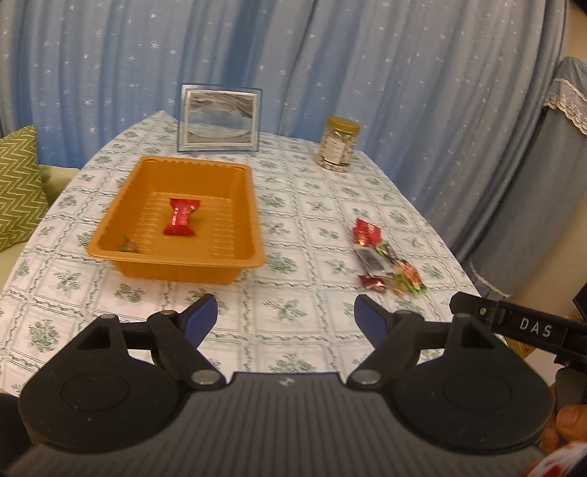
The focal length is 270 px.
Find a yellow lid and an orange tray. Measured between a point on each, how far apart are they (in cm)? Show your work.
Yellow lid: pixel (343, 124), depth ≈ 67.2 cm
Orange tray: pixel (227, 244), depth ≈ 41.0 cm
Gap across the image ≈ 38.5 cm
Depth gap = 67.2 - 41.0 = 26.2 cm
Total distance = √(gap across the image² + depth gap²) = √(38.5² + 26.2²) = 46.6 cm
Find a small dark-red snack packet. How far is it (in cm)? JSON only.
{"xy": [178, 226], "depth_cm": 38.3}
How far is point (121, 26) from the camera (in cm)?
58.8
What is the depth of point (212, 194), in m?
0.499
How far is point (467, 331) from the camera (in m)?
0.078
